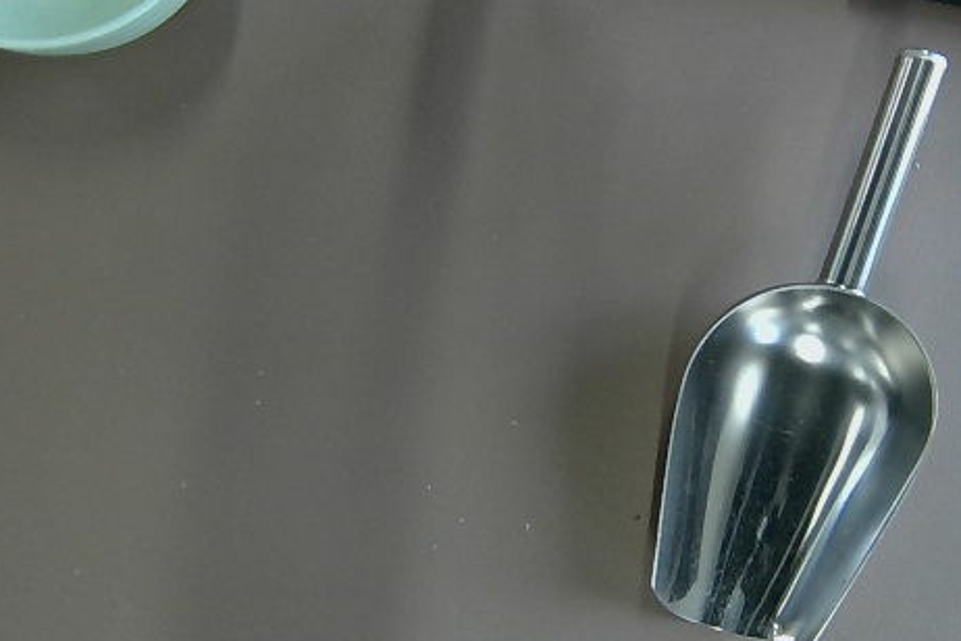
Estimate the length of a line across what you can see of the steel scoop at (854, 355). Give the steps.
True size ≈ 7.9 cm
Opposite edges: (741, 304), (932, 391)
Size in the image = √((932 − 741)² + (391 − 304)²) = 210 px
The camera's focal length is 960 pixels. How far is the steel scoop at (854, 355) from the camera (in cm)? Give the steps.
Depth = focal length × true size ÷ size in the image = 960 × 7.9 ÷ 210 = 36.1 cm
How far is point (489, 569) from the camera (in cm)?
39.4
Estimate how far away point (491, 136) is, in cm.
40.6
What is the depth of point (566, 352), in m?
0.401
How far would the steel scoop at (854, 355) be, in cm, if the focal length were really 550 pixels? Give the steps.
Depth = focal length × true size ÷ size in the image = 550 × 7.9 ÷ 210 = 20.7 cm
